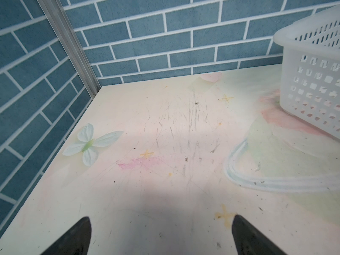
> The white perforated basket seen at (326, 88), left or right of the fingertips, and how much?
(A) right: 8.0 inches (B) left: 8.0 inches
A
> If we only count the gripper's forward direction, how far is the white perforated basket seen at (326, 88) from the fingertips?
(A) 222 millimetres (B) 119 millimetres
B
